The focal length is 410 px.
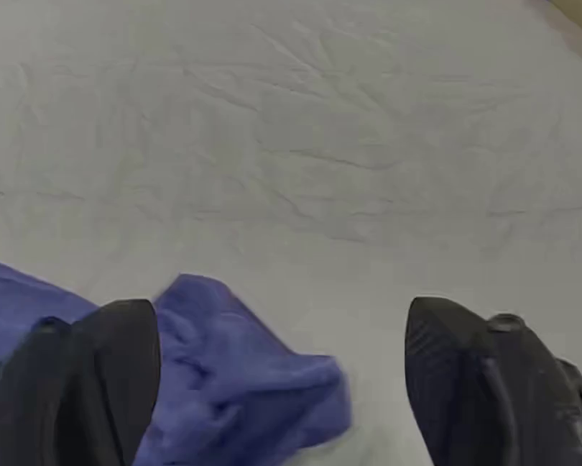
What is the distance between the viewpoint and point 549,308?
33.8 centimetres

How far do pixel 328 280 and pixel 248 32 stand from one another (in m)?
0.412

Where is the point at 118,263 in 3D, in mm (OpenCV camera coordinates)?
(-146, 31, 332)

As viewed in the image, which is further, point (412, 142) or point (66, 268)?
point (412, 142)

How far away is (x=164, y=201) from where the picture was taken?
37.1 centimetres

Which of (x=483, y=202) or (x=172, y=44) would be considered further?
(x=172, y=44)

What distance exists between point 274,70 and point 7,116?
1.163 feet

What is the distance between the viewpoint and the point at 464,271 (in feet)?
1.172

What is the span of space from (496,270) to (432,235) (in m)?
0.071

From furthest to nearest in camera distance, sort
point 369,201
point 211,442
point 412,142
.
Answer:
point 412,142
point 369,201
point 211,442

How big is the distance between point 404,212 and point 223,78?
28.0 cm

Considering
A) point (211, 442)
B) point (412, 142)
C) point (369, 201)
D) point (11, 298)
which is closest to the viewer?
point (211, 442)

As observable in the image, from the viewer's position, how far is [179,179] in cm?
38.8

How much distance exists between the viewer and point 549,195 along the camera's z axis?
1.373ft

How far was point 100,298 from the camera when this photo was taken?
311mm

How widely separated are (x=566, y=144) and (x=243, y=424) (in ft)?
1.718

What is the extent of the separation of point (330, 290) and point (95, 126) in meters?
0.309

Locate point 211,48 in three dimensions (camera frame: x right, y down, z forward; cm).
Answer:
(-11.4, -25.4, 52.2)

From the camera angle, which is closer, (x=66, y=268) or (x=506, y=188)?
(x=66, y=268)

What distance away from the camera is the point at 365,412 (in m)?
0.286

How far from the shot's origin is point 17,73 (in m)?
0.456

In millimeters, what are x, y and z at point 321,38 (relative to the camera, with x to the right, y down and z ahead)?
(47, -291, 565)

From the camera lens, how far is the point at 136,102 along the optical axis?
0.445 metres
